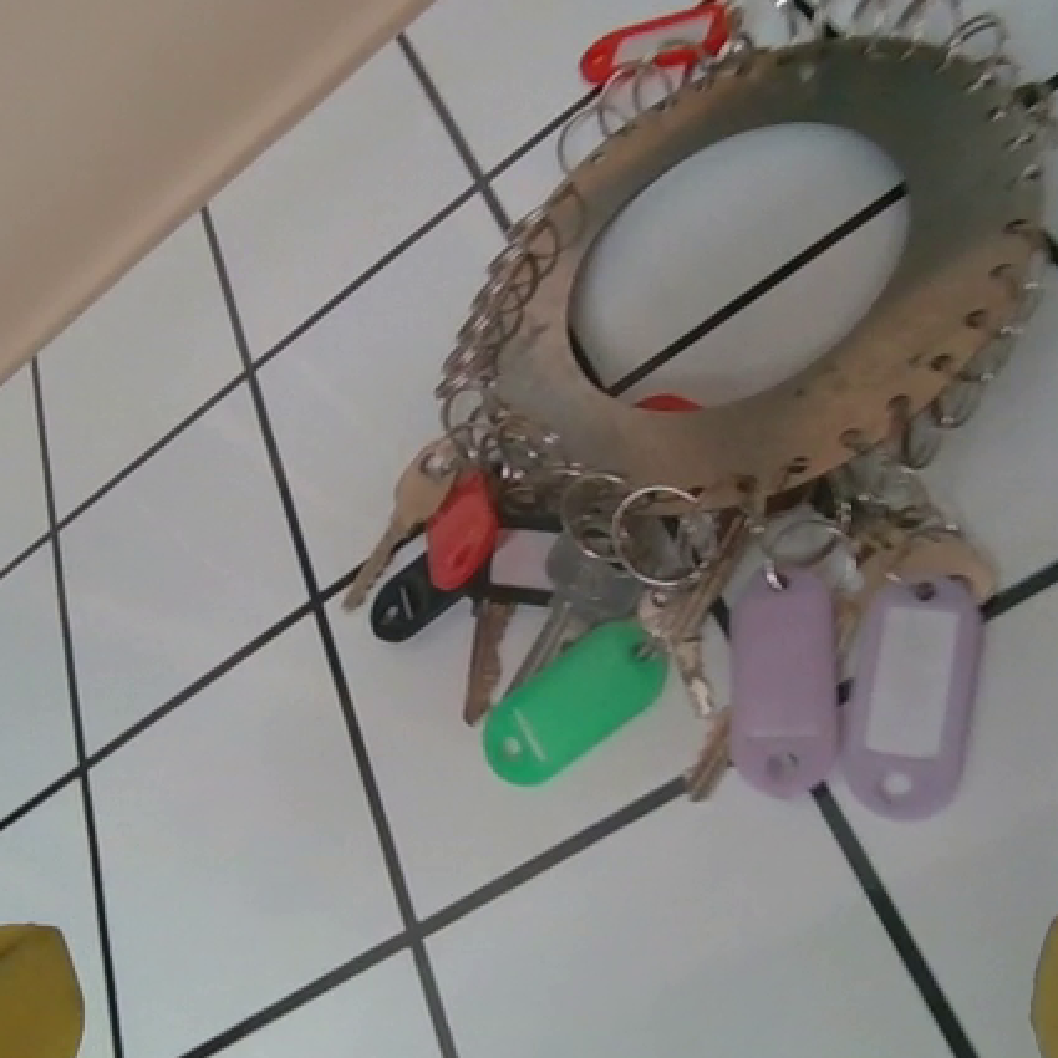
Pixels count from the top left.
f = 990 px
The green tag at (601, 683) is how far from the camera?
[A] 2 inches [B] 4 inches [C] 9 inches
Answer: C
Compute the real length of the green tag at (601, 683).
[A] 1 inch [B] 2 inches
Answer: B
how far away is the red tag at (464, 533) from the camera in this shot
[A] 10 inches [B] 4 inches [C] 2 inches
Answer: A
